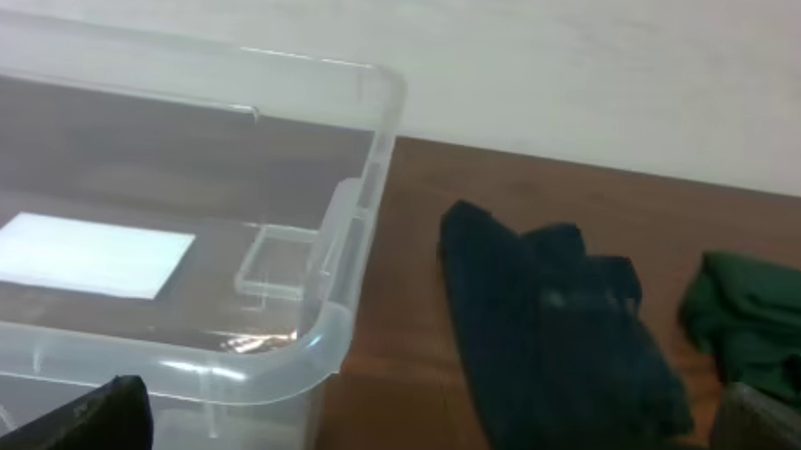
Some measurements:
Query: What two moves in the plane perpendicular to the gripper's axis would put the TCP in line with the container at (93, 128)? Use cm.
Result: 23.5 to the left / 3.3 down
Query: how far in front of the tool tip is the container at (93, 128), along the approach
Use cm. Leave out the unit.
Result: 30.6
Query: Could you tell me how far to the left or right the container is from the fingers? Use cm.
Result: 23.5 to the left
